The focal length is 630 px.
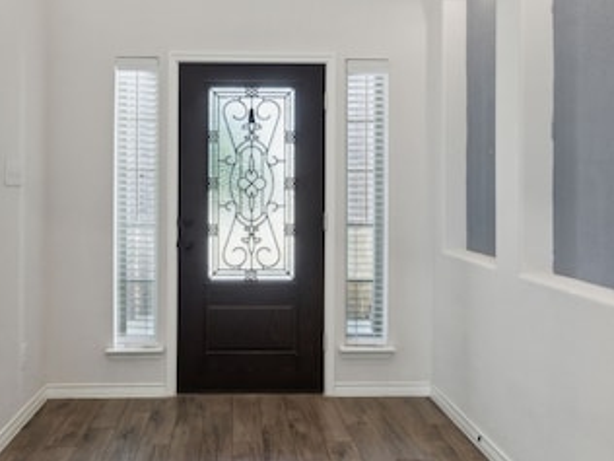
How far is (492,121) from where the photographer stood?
3.24 m

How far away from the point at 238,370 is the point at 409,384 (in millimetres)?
1049

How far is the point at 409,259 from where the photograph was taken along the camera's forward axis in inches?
156

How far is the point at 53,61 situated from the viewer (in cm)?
362

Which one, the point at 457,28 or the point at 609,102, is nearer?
the point at 609,102

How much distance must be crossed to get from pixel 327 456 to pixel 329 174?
63.7 inches

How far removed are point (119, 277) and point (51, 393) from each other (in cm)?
80

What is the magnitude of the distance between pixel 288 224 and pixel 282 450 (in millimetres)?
1344

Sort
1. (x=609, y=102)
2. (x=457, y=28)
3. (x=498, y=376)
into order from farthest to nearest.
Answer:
(x=457, y=28) → (x=498, y=376) → (x=609, y=102)

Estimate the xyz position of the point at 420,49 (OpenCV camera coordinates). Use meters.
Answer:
(0.69, -1.11, 3.89)

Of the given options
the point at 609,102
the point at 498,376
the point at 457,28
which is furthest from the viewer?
the point at 457,28

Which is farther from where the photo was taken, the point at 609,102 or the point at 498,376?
the point at 498,376

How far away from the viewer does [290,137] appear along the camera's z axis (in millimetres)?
3848

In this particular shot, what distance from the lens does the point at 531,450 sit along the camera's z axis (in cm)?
268

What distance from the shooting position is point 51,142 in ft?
12.0

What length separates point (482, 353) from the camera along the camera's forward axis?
10.5ft

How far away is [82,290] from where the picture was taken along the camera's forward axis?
373 cm

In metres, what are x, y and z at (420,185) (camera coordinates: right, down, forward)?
(0.68, -0.28, 3.93)

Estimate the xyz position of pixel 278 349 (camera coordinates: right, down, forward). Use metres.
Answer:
(-0.18, 0.72, 3.93)

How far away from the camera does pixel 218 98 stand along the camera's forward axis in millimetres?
3795

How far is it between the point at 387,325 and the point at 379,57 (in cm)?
164

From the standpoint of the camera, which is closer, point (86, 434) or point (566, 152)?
point (566, 152)

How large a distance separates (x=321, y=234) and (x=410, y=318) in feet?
2.46
